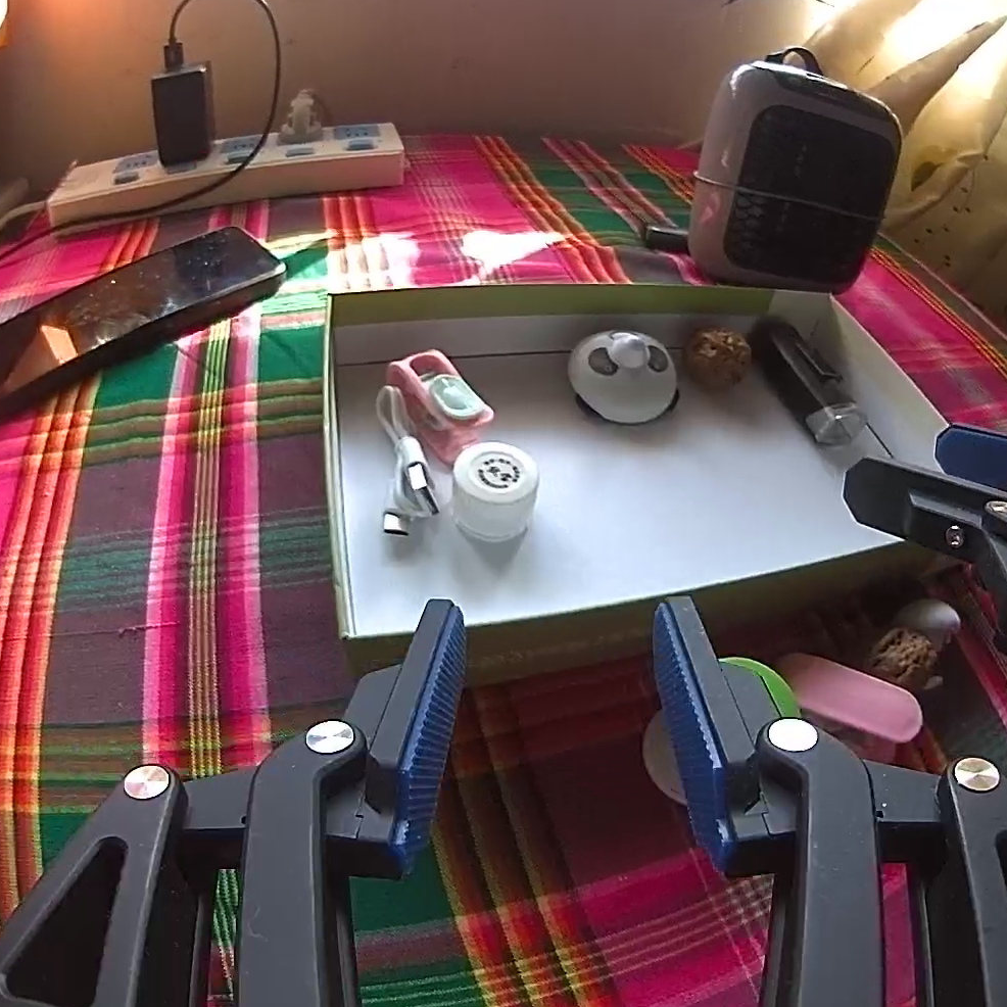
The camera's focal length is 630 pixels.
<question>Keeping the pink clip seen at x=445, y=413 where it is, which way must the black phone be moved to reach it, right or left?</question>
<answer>right</answer>
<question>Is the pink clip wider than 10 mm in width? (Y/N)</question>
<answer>Y</answer>
